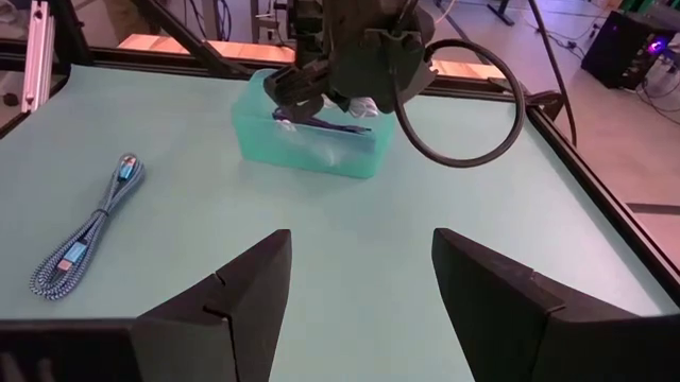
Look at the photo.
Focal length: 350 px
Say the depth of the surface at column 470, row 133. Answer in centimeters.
50.4
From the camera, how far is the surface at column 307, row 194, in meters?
0.385
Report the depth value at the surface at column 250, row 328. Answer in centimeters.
6.6
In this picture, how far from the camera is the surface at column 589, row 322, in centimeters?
5.4
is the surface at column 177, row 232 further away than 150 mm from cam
Yes.
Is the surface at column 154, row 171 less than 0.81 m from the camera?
Yes.
